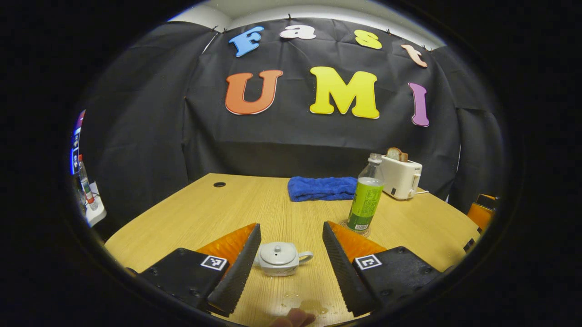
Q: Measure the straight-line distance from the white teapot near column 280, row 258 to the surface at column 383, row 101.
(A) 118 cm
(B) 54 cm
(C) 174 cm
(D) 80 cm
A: (D) 80 cm
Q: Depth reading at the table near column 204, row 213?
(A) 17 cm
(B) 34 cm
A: (B) 34 cm
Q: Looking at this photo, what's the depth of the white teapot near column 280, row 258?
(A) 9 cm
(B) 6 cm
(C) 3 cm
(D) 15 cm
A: (D) 15 cm
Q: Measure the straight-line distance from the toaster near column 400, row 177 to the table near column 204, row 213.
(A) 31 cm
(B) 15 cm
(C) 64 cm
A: (C) 64 cm
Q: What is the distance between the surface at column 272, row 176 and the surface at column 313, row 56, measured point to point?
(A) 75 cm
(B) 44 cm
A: (A) 75 cm
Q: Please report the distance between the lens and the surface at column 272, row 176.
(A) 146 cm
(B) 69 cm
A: (B) 69 cm
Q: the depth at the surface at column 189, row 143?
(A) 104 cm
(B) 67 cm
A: (B) 67 cm
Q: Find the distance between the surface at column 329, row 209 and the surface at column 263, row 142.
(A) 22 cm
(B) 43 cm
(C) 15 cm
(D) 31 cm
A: (B) 43 cm
